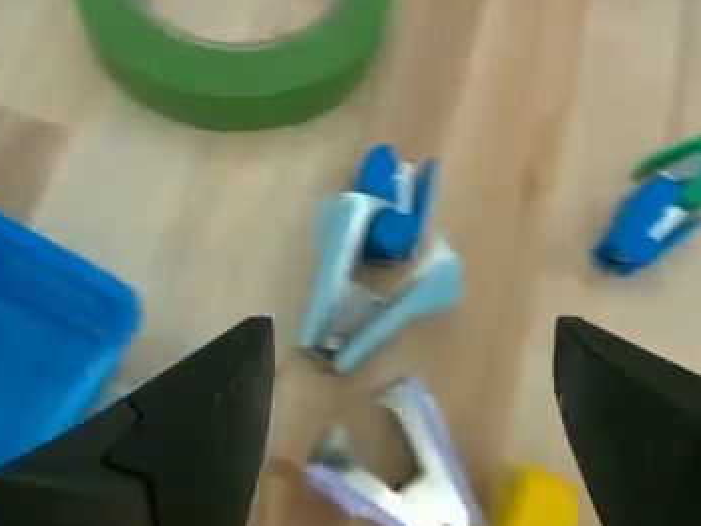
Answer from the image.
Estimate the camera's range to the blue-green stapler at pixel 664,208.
I'd say 0.234 m.
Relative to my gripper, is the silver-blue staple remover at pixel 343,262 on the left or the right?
Confirmed: left.
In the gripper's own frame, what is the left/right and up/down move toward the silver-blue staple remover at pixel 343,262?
Aligning the claw with the silver-blue staple remover at pixel 343,262 in the end effector's frame takes 0.015 m left and 0.024 m down.
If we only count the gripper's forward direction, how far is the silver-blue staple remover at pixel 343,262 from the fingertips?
The silver-blue staple remover at pixel 343,262: 0.094 m.
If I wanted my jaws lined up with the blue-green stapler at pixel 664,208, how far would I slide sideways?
Roughly 0.100 m right for the blue-green stapler at pixel 664,208.
